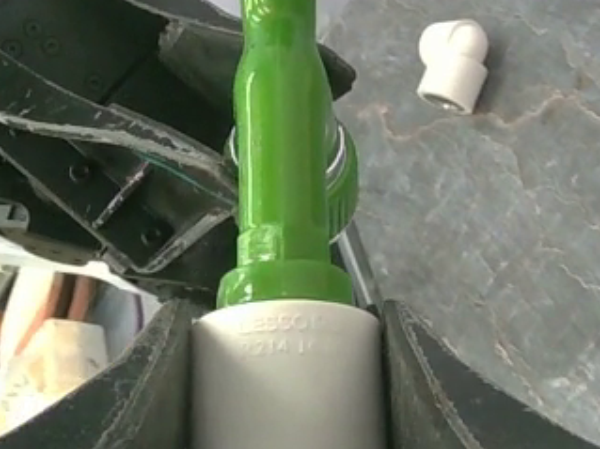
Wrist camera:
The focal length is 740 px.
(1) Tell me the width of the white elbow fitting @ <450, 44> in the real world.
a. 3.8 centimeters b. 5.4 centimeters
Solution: a. 3.8 centimeters
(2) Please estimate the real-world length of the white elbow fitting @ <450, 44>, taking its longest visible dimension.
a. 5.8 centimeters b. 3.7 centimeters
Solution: a. 5.8 centimeters
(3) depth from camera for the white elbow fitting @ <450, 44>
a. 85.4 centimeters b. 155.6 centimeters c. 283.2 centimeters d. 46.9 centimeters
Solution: d. 46.9 centimeters
